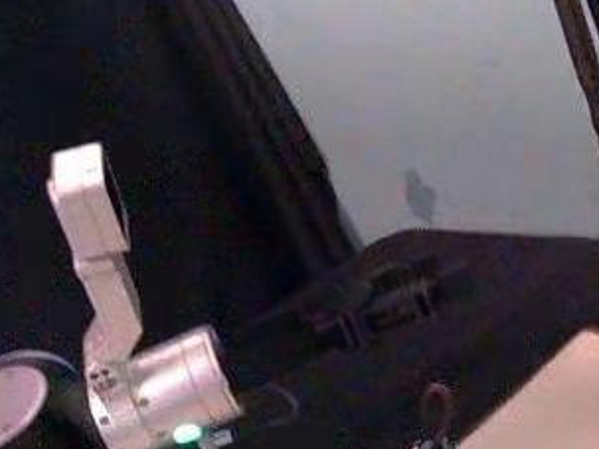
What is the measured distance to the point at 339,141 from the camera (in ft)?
3.37

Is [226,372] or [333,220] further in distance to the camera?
[333,220]

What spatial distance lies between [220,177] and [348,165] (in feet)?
0.57

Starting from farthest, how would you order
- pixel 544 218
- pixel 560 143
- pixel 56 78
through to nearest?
pixel 56 78
pixel 544 218
pixel 560 143

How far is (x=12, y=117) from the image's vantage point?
959 millimetres

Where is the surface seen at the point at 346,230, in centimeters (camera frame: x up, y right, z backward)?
(-0.9, 7.1, -113.2)

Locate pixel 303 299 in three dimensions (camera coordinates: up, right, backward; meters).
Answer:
(-0.090, 0.007, -0.941)

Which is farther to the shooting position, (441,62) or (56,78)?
(56,78)

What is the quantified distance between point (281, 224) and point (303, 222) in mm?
31

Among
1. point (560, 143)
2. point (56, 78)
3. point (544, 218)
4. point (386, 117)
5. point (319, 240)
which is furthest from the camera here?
point (319, 240)

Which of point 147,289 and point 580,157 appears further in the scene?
point 147,289

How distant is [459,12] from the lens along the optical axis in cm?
70.5

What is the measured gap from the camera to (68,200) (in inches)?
14.13

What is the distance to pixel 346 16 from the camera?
859mm

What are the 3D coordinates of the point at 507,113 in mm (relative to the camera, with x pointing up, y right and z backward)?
(105, 197, -723)

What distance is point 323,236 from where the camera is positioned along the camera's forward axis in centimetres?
111.5

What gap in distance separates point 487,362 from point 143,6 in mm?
679

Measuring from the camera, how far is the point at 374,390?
0.64 metres

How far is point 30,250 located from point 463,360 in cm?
57.4

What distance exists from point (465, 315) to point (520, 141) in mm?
178

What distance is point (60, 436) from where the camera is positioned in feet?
1.43

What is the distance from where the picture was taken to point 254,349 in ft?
1.48

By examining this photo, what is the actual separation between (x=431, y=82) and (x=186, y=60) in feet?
1.28
